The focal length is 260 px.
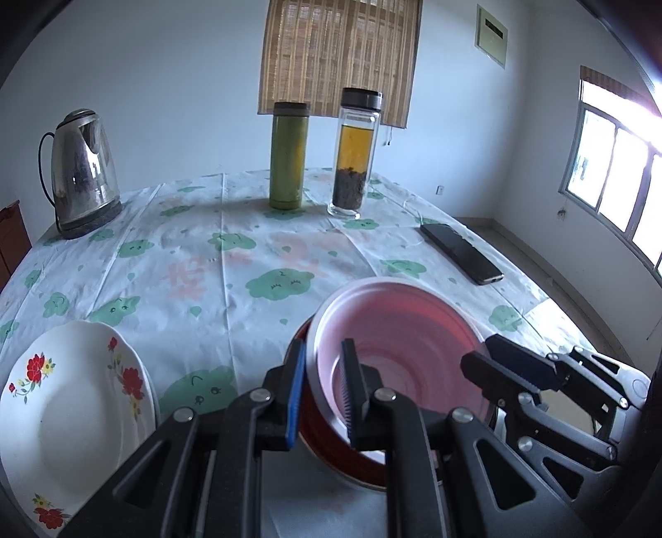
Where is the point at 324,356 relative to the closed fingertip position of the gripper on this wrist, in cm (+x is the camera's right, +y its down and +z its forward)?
(0.1, 0.6, 0.6)

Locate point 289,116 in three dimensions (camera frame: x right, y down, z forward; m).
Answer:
(-0.052, -0.256, 0.325)

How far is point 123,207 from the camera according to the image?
40.0 centimetres

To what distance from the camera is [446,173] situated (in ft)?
6.950

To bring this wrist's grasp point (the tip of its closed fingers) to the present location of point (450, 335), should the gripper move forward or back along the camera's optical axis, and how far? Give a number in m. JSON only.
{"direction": "forward", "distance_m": 0.023}

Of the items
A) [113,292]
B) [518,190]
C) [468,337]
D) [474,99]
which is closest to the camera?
[468,337]

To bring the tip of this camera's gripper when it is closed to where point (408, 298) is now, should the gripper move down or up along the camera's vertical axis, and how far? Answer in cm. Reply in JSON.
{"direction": "up", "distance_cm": 2.4}

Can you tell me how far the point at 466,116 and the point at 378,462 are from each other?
9.004 feet

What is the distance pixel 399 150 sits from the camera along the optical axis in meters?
1.837

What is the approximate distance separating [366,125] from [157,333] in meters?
0.384

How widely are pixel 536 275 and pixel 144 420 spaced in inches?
122.59

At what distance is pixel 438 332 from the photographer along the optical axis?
0.159m

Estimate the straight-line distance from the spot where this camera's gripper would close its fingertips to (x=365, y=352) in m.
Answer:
0.050

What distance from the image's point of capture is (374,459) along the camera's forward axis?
0.085 metres

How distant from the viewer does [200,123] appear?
4.013 feet

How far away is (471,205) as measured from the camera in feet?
8.199

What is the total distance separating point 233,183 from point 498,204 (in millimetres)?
3399

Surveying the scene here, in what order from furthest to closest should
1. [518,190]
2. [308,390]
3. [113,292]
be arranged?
[518,190] → [113,292] → [308,390]

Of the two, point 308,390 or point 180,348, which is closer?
point 308,390

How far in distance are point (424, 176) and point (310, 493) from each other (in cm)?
245.0

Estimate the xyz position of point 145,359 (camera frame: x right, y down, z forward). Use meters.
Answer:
(-0.150, 0.064, 0.168)

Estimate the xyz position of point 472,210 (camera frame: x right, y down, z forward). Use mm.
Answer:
(1780, -865, 2553)

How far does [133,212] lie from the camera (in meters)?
0.382

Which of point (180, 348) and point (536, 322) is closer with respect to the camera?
point (180, 348)

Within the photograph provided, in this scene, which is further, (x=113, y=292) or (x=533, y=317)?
(x=533, y=317)

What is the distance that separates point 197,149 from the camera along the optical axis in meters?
1.328

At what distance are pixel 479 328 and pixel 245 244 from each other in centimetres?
30.0
